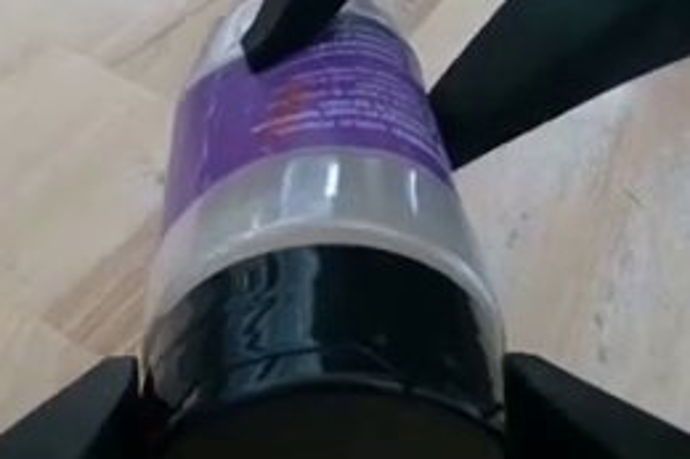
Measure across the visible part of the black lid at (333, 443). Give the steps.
True span ≈ 3.3 cm
Endpoints: (160, 443), (502, 443)
Apparent span = 502 - 160 = 342 px
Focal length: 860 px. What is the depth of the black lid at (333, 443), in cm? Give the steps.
Depth = focal length · true span / apparent span = 860 · 3.3 / 342 = 8.3 cm
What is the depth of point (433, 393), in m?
0.081
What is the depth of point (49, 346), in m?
0.201
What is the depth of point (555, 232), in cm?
28.3
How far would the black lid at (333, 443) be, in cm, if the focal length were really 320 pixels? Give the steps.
Depth = focal length · true span / apparent span = 320 · 3.3 / 342 = 3.1 cm
